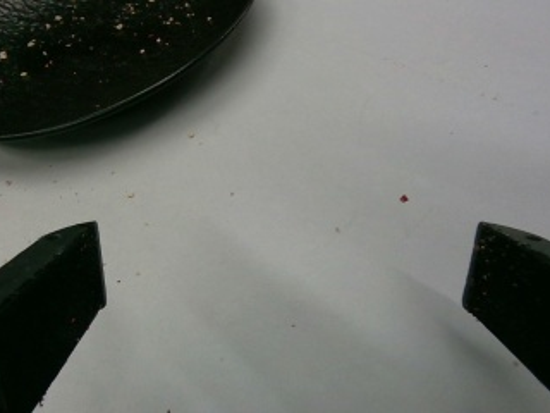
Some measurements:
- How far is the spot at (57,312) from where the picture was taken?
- 6.9 cm
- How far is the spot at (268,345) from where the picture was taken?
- 11.4 cm
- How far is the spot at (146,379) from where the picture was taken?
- 11.2 cm
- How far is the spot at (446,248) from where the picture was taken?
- 12.4 cm
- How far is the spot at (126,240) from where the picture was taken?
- 14.4 cm
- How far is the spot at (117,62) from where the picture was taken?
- 20.1 cm
